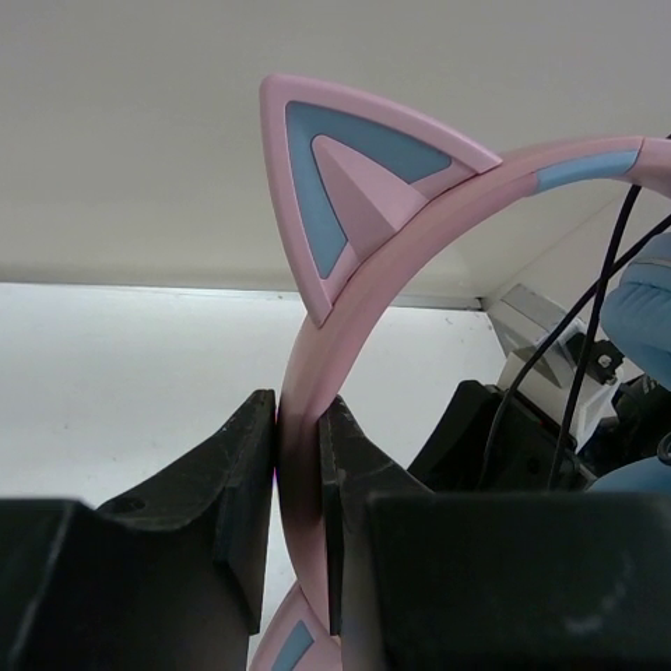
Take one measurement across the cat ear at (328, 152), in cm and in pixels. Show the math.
Actual span ≈ 4.2 cm
Endpoints: (264, 82), (397, 229)
Apparent span = √((397 - 264)² + (229 - 82)²) = 198 px
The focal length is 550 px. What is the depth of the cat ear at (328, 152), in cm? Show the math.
Depth = focal length · actual span / apparent span = 550 · 4.2 / 198 = 11.7 cm
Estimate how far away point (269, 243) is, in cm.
69.7
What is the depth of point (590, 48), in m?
0.543
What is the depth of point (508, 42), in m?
0.509
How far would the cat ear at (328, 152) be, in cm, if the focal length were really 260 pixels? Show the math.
Depth = focal length · actual span / apparent span = 260 · 4.2 / 198 = 5.5 cm
